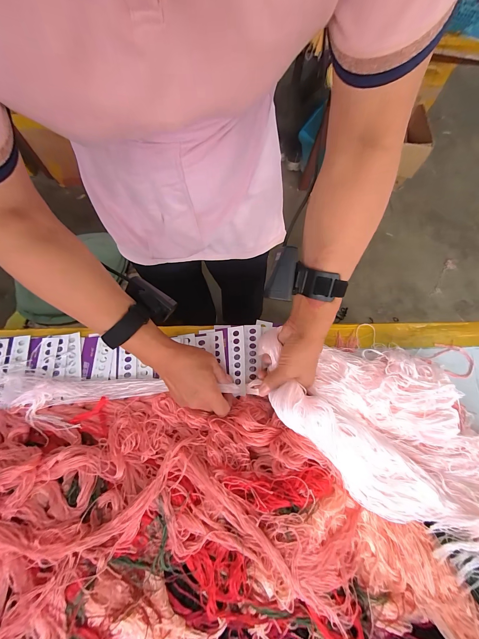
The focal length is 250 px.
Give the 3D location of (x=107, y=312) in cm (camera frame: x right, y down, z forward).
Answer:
(-15.3, -0.8, 29.4)

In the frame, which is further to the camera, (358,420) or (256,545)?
(358,420)

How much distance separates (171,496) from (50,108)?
0.415 meters

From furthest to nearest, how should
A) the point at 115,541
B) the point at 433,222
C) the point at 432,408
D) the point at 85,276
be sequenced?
the point at 433,222, the point at 432,408, the point at 115,541, the point at 85,276

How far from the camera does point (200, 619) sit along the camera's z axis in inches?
11.99

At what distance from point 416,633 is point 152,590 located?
347 mm

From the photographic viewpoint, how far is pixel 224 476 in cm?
33.6

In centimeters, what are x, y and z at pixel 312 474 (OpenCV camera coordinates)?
(9.2, 19.6, 31.7)

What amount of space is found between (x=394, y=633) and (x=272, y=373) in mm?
363

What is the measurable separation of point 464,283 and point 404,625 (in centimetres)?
142.8

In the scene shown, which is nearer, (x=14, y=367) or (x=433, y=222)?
(x=14, y=367)

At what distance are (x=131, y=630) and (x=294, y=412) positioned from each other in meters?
0.324

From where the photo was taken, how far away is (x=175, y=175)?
12.95 inches

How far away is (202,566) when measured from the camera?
1.034 feet

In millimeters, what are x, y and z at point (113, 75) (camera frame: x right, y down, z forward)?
(-84, -163, 168)

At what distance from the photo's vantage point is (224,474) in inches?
13.30

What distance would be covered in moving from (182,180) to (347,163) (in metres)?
0.205

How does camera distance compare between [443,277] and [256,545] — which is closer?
[256,545]

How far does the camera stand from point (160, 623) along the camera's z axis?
0.307 meters

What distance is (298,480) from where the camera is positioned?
318 mm

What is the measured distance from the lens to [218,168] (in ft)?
1.140

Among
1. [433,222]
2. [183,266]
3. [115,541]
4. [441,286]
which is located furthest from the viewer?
[433,222]

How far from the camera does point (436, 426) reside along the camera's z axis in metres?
0.373
